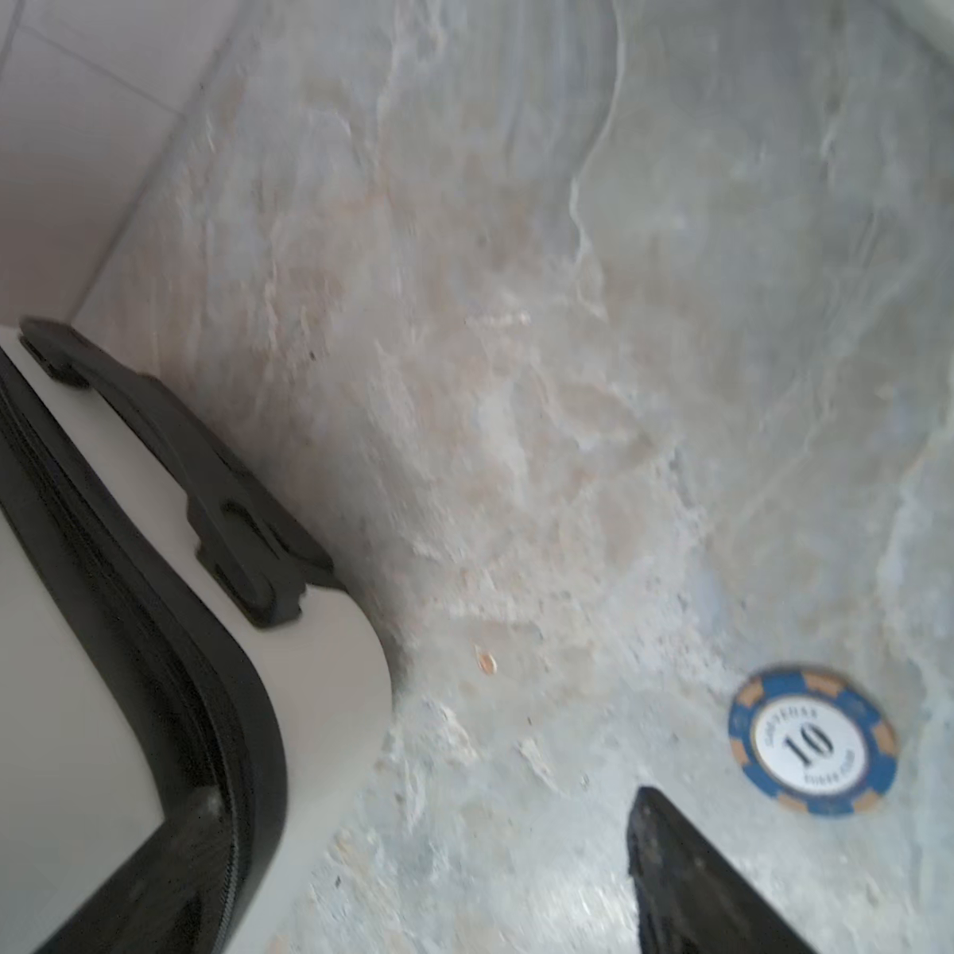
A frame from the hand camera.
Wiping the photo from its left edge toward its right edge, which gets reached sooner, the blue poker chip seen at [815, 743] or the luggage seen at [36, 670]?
the luggage
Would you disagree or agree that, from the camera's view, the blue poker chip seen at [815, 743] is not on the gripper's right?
disagree
